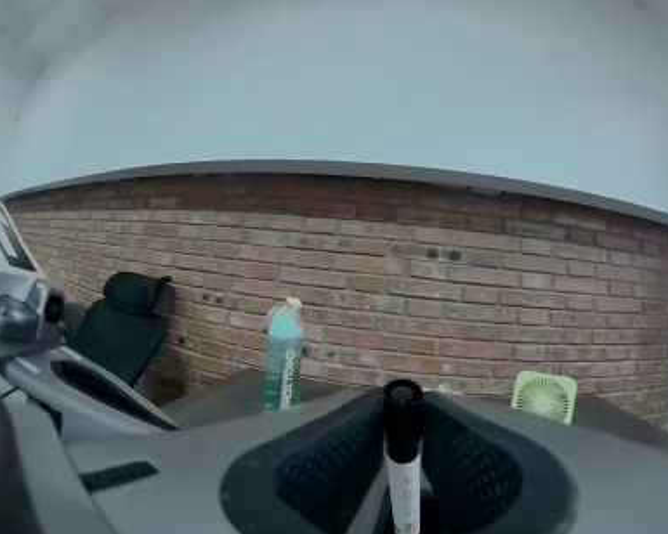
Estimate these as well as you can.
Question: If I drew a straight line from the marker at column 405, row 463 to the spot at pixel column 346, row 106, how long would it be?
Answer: They're about 89.9 centimeters apart.

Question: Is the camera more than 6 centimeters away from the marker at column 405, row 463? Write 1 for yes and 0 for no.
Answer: 1

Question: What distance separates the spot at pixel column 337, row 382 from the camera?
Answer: It's roughly 81.0 centimeters from the lens.

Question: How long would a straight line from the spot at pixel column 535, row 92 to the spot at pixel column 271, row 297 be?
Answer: Close to 113.7 centimeters.

